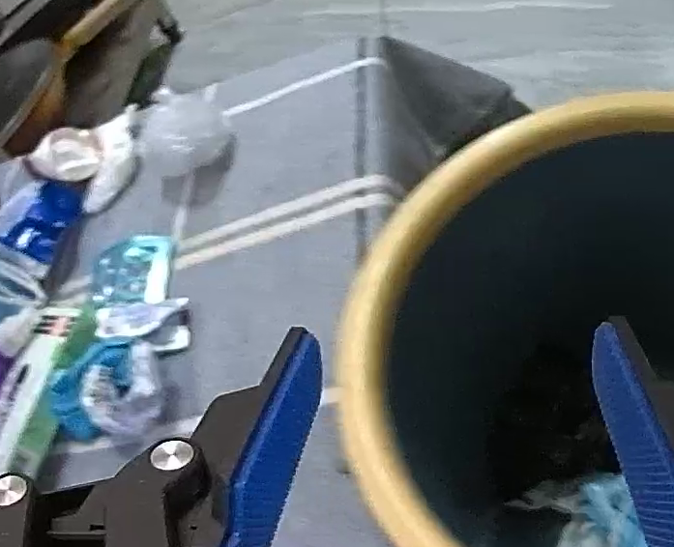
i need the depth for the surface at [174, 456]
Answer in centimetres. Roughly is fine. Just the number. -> 8
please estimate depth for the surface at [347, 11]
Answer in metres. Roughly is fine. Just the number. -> 0.91
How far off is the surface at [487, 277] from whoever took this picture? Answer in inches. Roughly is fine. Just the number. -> 13
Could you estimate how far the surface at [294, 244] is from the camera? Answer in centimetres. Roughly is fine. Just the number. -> 35
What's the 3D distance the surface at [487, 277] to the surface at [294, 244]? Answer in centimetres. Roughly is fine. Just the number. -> 11
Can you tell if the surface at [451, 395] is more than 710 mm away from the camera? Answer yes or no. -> no
